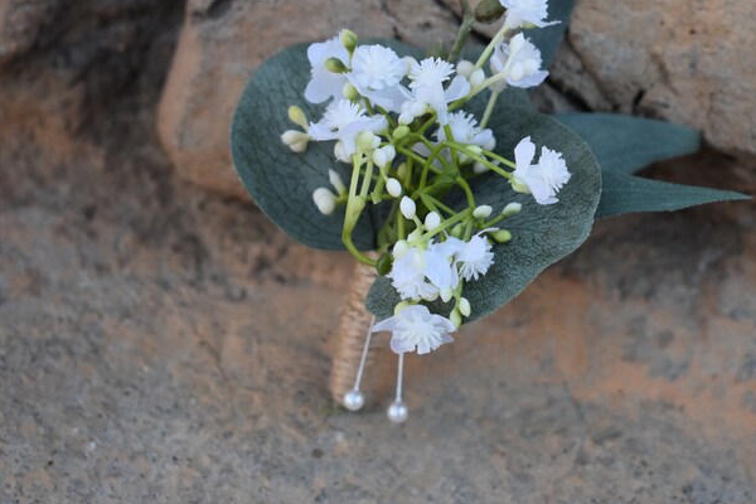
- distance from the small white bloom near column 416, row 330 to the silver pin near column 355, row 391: 7 cm
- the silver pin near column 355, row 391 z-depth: 45 cm
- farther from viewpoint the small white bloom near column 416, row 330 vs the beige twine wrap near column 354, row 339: The beige twine wrap
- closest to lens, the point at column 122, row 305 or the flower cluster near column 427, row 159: The flower cluster near column 427, row 159
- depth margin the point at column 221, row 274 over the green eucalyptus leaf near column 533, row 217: 10 cm
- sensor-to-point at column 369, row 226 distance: 44 cm
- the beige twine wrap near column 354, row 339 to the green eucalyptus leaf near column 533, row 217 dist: 7 cm
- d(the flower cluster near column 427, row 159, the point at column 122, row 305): 13 cm
